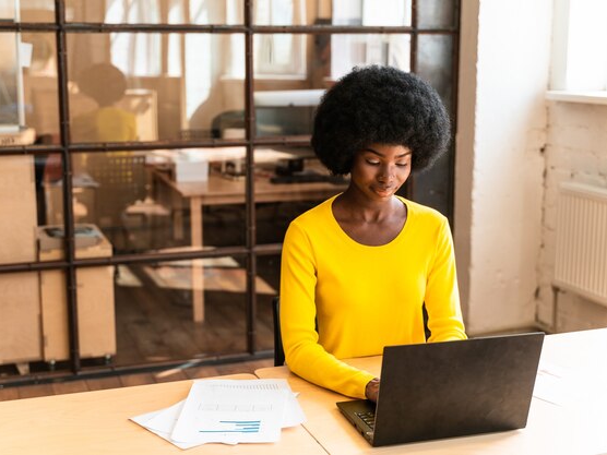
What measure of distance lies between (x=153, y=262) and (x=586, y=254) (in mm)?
1831

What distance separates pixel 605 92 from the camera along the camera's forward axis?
3.94 m

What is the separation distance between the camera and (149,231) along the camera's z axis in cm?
380

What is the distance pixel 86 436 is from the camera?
1721mm

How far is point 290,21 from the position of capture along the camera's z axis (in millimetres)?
3849

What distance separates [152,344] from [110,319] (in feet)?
0.73

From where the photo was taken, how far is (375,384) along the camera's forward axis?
1.87 metres

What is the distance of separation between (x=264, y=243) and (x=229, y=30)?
0.92m

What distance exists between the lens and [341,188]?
4.08 metres

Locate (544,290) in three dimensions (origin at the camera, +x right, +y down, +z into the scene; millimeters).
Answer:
(1129, 297, 4315)

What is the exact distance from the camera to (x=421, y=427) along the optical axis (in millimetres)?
1686

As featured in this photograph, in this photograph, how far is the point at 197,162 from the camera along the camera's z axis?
12.5 ft

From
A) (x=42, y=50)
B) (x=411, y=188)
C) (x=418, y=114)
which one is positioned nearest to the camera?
(x=418, y=114)

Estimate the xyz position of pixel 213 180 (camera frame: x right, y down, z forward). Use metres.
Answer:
(-0.38, -0.20, 3.86)

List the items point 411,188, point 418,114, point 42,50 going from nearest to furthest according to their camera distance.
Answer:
point 418,114 → point 42,50 → point 411,188

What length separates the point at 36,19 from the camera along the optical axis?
3.49 meters

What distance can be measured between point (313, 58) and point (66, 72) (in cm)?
103

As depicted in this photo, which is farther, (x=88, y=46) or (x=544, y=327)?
(x=544, y=327)

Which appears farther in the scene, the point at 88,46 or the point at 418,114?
the point at 88,46

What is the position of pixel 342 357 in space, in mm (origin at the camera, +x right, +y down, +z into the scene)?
(96, 320, 2268)

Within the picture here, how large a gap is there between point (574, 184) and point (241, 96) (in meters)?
1.47

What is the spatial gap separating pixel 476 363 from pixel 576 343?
0.72 m
